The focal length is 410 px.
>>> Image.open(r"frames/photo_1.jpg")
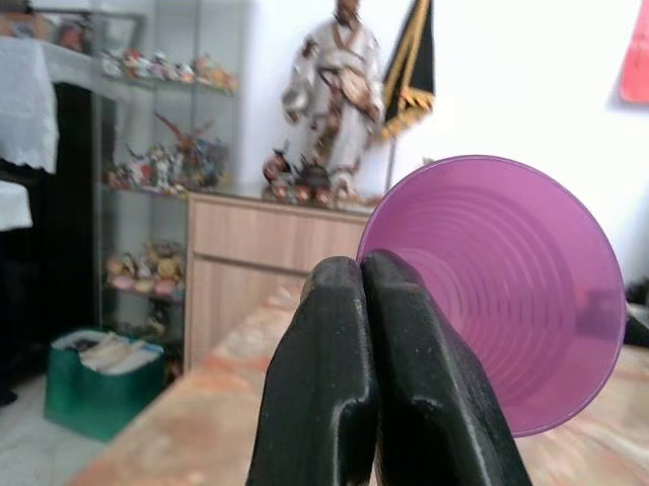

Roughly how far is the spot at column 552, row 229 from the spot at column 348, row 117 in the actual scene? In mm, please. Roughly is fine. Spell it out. One thousand two hundred eleven millimetres.
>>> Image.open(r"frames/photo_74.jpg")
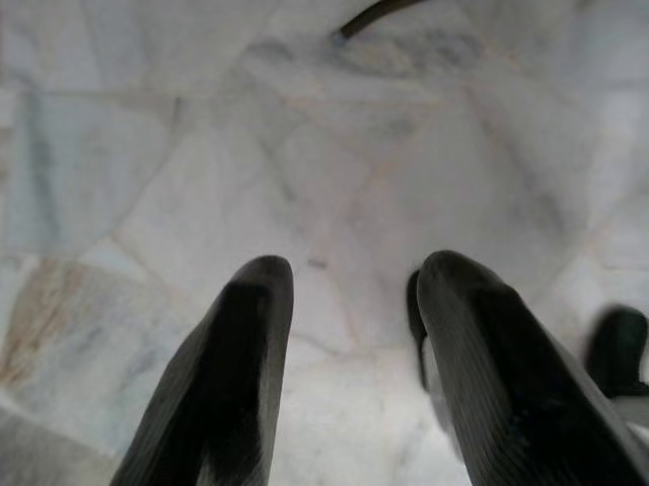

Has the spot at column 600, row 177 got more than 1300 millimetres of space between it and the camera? No.
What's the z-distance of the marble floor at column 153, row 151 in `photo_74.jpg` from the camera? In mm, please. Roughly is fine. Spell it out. Eight hundred nine millimetres.
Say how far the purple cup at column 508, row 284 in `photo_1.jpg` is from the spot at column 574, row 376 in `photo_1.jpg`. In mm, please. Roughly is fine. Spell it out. Thirty-eight millimetres.
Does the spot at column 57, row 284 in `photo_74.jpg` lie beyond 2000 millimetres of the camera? No.
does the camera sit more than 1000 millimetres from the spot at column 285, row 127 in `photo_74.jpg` No.
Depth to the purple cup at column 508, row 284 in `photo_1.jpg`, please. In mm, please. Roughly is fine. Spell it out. One hundred forty-four millimetres.
